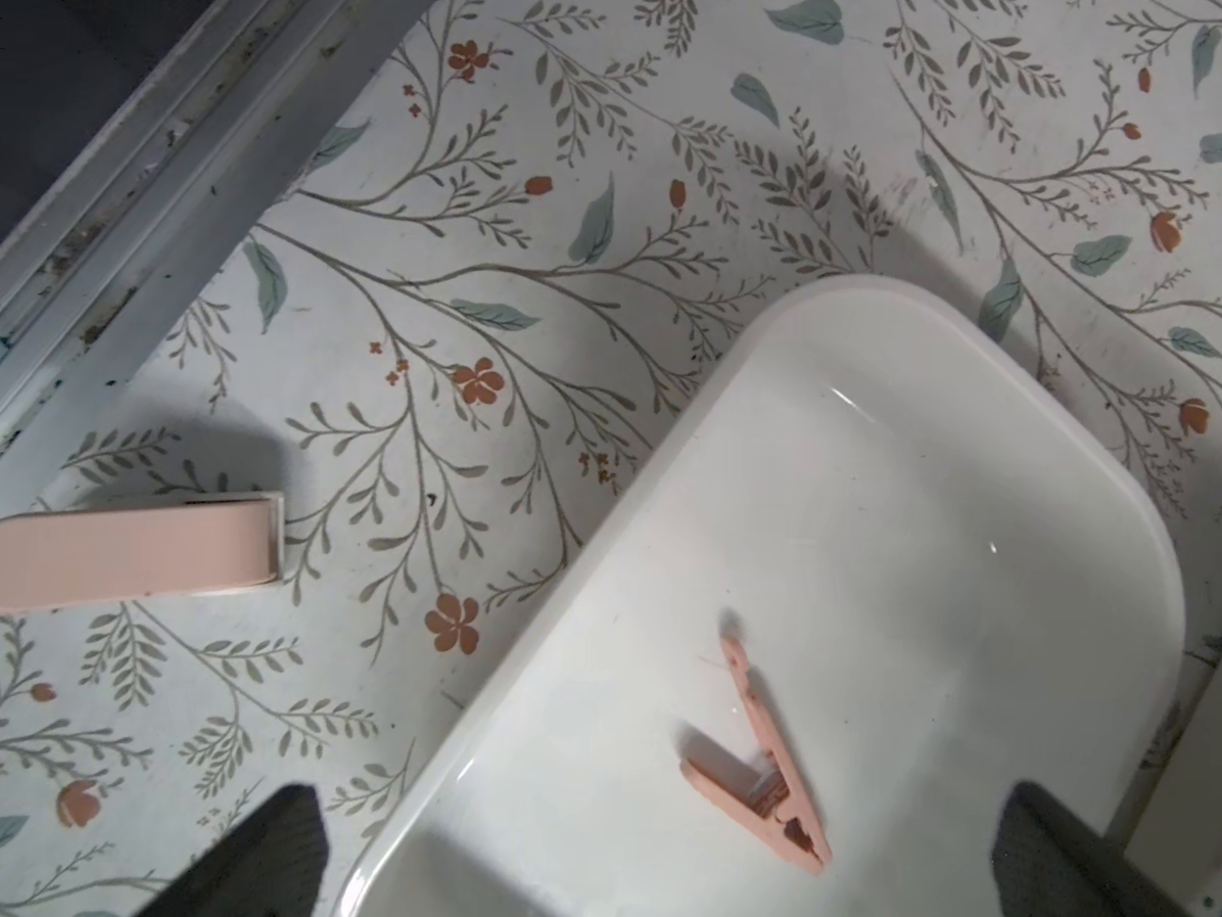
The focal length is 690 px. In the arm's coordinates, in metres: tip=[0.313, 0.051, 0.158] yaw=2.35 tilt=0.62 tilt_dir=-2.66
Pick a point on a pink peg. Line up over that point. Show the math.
Pink peg: pixel (786, 781)
Going straight down, the gripper lands at: (569, 642)
Offset right in the picture ~ 0.072 m
Offset up in the picture ~ -0.044 m
Picture right, in the arm's axes = (cos(yaw), sin(yaw)) = (cos(2.35), sin(2.35)) = (-0.703, 0.711)
Picture up, in the arm's axes = (-sin(yaw), cos(yaw)) = (-0.711, -0.703)
Move = offset right * picture right + offset up * picture up = 0.072 * (-0.703, 0.711) + (-0.044) * (-0.711, -0.703) = (-0.019, 0.082) m
Target = tip + move = (0.313, 0.051) + (-0.019, 0.082) = (0.294, 0.133) m
Distance to move = sqrt((-0.019)**2 + 0.082**2) = 0.084 m
Lined up already (within 0.02 m)? 0.084 >= 0.02, so no
